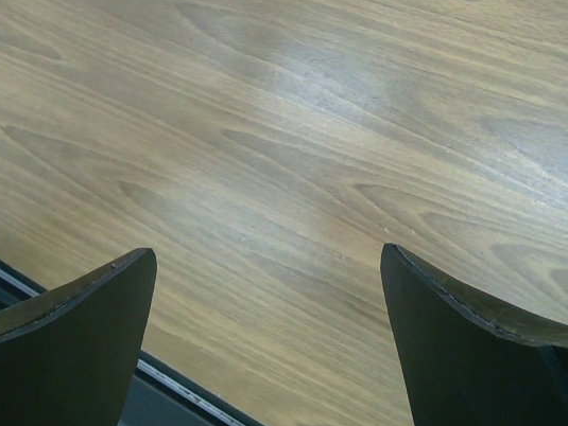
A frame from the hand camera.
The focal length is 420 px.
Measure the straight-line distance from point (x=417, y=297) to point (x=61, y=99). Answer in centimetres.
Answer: about 32 centimeters
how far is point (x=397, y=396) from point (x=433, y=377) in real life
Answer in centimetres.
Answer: about 20 centimeters
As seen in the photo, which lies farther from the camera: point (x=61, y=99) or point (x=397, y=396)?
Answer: point (x=61, y=99)
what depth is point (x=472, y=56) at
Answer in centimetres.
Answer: about 24 centimeters
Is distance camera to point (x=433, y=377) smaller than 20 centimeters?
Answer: yep
